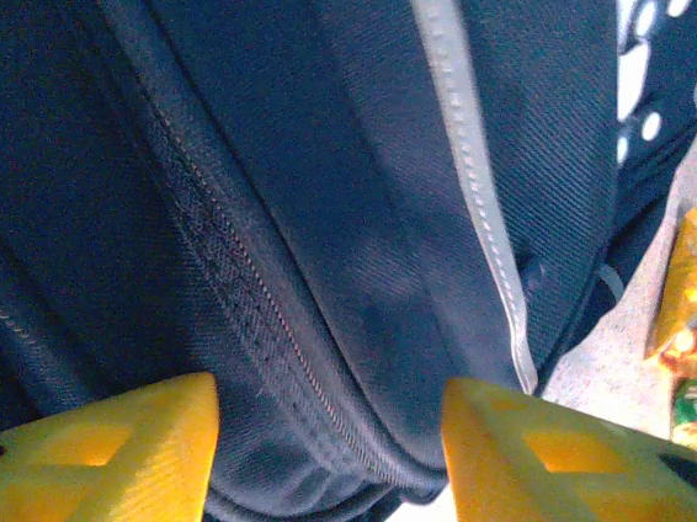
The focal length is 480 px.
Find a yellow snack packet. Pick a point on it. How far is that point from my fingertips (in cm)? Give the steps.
Where the fingertips would meet: pixel (329, 401), depth ≈ 9.3 cm
Yellow snack packet: pixel (682, 342), depth ≈ 41.6 cm
Forward = object depth − fingertip depth = 41.6 − 9.3 = 32.3 cm
Right of the fingertips ≈ 31.5 cm
Down from the fingertips ≈ 6.9 cm
Distance = √(forward² + right² + down²) = √(32.3² + 31.5² + 6.9²) = 45.6 cm
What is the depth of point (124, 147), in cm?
7.7
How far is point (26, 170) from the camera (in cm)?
7.6
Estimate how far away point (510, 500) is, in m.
0.061
